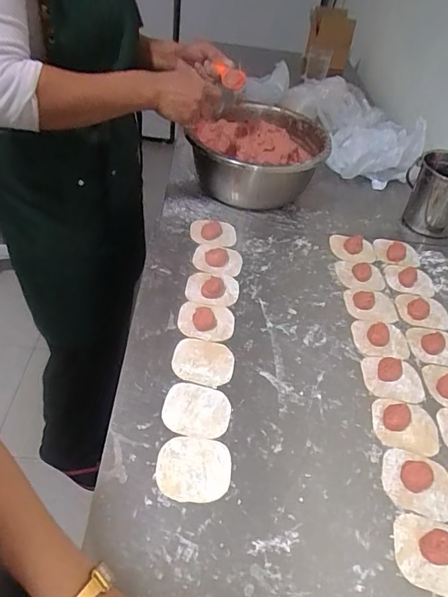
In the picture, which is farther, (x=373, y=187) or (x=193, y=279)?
(x=373, y=187)

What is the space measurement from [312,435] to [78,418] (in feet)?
2.33

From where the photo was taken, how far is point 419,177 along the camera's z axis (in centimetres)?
86.0

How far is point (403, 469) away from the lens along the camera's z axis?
0.54 metres

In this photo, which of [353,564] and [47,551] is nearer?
[47,551]

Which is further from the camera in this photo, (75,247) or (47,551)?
(75,247)

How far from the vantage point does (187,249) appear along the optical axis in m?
0.80

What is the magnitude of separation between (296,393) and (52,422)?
73.3cm

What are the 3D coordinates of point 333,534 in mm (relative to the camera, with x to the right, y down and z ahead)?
(116, 250, 478)

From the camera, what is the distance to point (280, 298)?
0.73 metres

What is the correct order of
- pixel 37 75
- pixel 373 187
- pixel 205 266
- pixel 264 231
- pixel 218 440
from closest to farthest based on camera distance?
pixel 218 440
pixel 37 75
pixel 205 266
pixel 264 231
pixel 373 187

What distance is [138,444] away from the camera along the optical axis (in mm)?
528

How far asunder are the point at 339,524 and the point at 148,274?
457 mm

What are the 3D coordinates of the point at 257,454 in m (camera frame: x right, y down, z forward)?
(0.039, 0.185, 0.537)

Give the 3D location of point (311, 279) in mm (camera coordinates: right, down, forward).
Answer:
(150, -32, 777)

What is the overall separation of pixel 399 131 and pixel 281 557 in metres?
0.92

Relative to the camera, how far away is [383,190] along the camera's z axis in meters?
1.00

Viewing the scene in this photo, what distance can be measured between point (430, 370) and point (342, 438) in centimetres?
19.0

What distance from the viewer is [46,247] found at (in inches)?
34.81

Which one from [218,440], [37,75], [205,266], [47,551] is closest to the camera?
[47,551]

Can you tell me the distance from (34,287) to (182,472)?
59.6cm

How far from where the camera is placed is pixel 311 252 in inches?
32.49

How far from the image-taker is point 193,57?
0.87m
